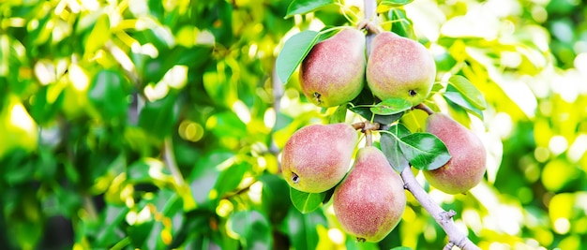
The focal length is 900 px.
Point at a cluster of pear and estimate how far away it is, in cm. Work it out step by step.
Pixel: (371, 167)
Edge pixels: (358, 30), (384, 236)
Size in the image = sqrt((384 - 358)^2 + (236 - 30)^2) = 208 px
Actual size ≈ 19.8 cm
Depth = focal length * actual size / size in the image = 900 * 19.8 / 208 = 85.7 cm
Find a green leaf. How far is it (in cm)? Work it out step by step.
Pixel: (425, 151)
Edge pixels: (401, 142), (449, 159)
Size in the image = sqrt((449 - 401)^2 + (159 - 142)^2) = 51 px
Actual size ≈ 4.9 cm
Depth = focal length * actual size / size in the image = 900 * 4.9 / 51 = 86.5 cm
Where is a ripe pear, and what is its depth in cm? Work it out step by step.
Pixel: (369, 197)
Edge pixels: (366, 240), (374, 147)
Size in the image = sqrt((374 - 366)^2 + (240 - 147)^2) = 93 px
Actual size ≈ 8.6 cm
Depth = focal length * actual size / size in the image = 900 * 8.6 / 93 = 83.2 cm
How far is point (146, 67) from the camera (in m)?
1.263
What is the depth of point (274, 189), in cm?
115.1
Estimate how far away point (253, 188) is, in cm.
122.5
